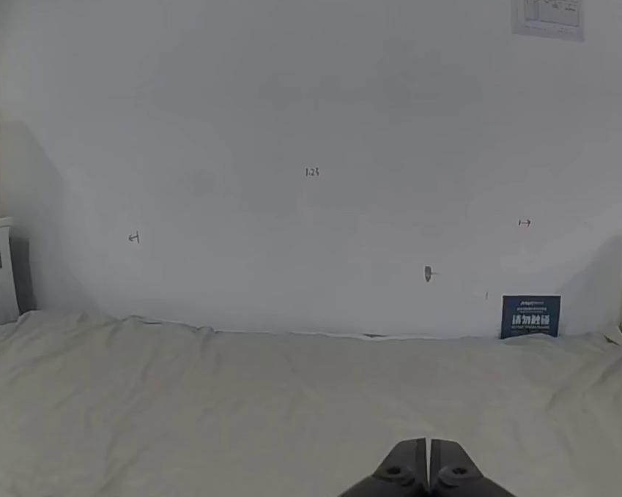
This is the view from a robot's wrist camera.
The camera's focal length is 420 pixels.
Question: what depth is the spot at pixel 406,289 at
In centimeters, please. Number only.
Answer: 116.2

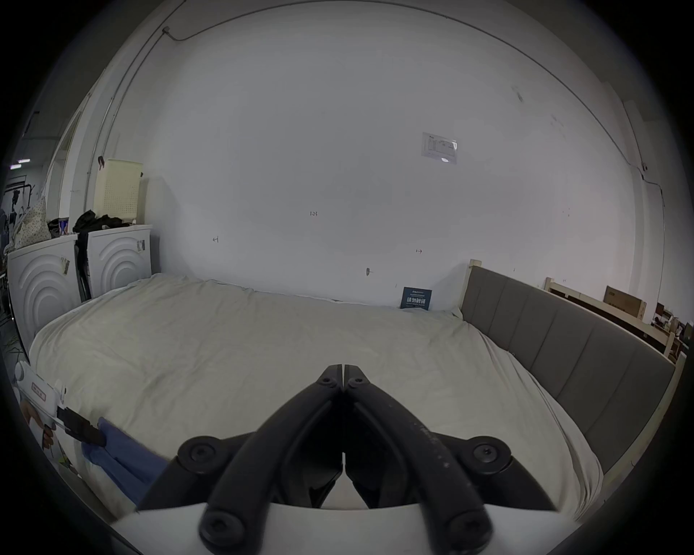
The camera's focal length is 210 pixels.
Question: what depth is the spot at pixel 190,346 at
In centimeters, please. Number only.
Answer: 49.3

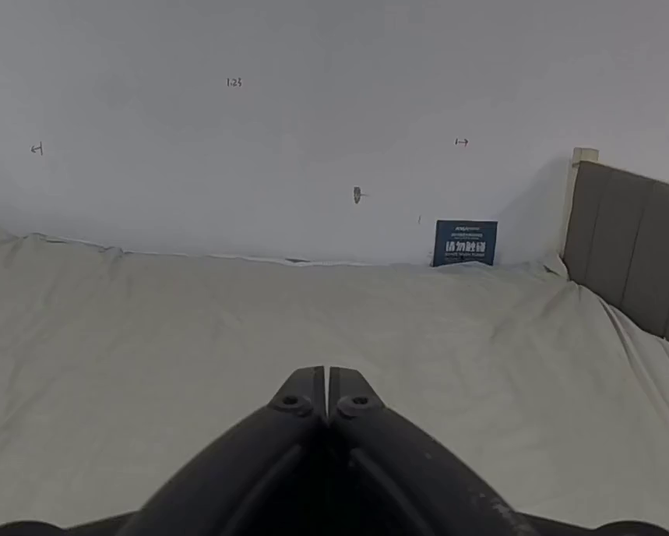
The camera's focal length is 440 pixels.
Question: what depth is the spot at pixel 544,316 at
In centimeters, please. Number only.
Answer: 83.4

